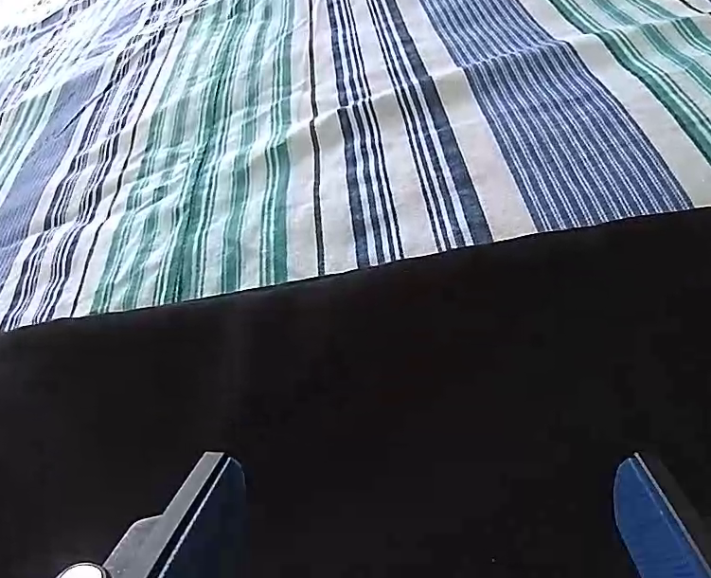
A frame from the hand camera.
Query: between pixel column 649, row 157 and pixel column 472, row 126 which is further from camera
Result: Pixel column 472, row 126.
Query: What is the distance between the camera and pixel column 209, row 561? Roughly is fine. Say it as you would aloud.
Result: Nine centimetres.
Query: Say the depth of pixel column 335, row 460. Roughly is fine. Say it as you would aloud.
Result: Fourteen centimetres.
Query: Work out how far pixel column 40, row 542 is from the camera's viewpoint. Roughly is fine. Say it as you would aloud.
Result: Sixteen centimetres.
Query: how far is it pixel column 280, row 290 to pixel column 209, row 561
Roughly is fine. Say it as you would aloud.
Result: Eleven centimetres.
Query: Camera distance of pixel column 280, row 290? Roughly is fine. Say it as you would aloud.
Result: Nineteen centimetres.
